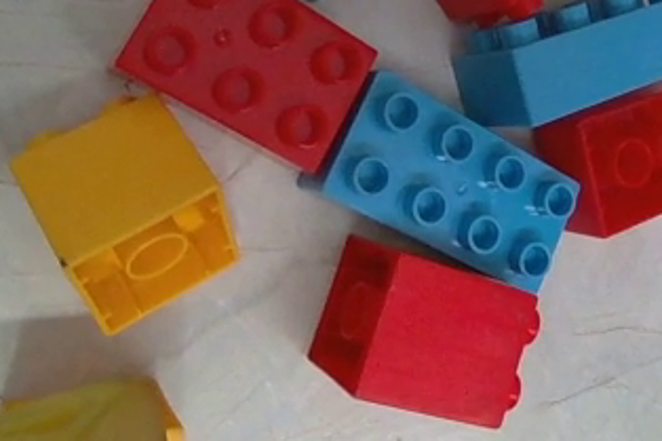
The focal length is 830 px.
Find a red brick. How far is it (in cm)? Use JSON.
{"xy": [422, 328], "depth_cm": 18.0}
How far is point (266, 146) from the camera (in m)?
0.18
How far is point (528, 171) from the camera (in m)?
0.20
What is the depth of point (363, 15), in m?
0.21
